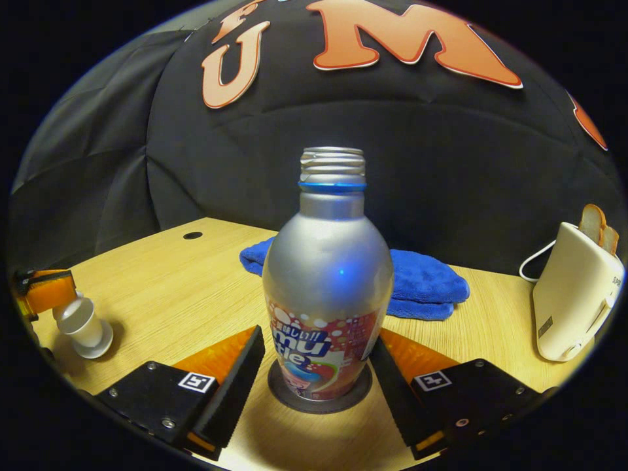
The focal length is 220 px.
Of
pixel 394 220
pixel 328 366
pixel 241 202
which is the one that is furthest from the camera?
pixel 241 202

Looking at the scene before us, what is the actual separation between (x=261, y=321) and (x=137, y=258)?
0.40m

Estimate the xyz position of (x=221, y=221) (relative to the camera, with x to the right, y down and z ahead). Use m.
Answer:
(-0.275, -0.049, 0.581)

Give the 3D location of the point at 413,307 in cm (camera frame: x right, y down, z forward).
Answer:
(12.2, 10.0, 22.3)

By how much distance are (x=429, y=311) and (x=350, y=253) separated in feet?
0.68

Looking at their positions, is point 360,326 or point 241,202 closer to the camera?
point 360,326

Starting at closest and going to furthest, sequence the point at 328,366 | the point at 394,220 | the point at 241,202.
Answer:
the point at 328,366
the point at 394,220
the point at 241,202

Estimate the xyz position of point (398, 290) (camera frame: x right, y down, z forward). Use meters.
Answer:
(0.106, 0.078, 0.241)

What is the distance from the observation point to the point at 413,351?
95 millimetres

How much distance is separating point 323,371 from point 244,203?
47.6 centimetres

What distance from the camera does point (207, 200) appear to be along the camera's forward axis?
57.0 centimetres

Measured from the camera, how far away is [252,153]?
1.308 ft

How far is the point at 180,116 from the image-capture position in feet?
1.52

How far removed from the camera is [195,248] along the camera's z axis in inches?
16.08

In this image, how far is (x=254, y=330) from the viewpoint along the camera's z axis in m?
0.13

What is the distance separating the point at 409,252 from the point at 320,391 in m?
0.28

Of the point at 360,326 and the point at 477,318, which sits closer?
the point at 360,326

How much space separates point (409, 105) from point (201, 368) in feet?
1.20

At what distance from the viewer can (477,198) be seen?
0.23 meters

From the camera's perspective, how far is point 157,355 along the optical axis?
5.44 inches

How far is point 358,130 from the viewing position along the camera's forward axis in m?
0.27

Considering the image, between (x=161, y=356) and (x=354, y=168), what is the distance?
0.25 m

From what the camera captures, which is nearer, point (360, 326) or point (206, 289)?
point (360, 326)
